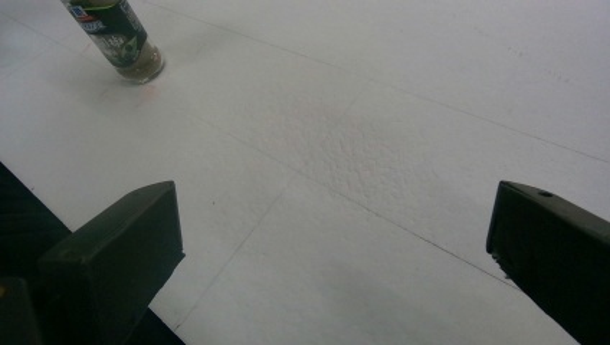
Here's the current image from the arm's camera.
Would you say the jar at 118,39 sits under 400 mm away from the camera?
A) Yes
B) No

A

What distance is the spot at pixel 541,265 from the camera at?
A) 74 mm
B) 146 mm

A

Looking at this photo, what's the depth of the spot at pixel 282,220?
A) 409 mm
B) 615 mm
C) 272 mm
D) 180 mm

D

